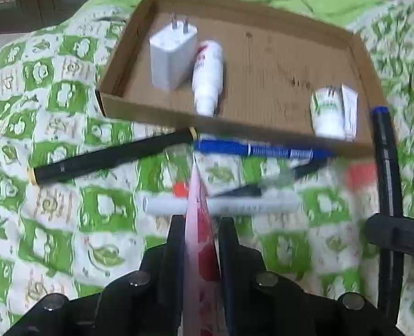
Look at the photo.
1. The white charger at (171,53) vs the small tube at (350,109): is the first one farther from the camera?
no
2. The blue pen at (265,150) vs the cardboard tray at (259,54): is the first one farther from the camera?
no
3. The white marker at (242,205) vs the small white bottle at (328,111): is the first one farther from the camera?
no
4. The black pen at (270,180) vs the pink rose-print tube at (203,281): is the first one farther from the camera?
yes
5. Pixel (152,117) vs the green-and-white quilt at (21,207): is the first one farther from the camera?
yes
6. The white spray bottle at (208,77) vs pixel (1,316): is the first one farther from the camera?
yes
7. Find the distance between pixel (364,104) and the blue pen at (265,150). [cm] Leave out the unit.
17.0
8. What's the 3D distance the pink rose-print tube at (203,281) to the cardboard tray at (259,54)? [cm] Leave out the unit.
29.6
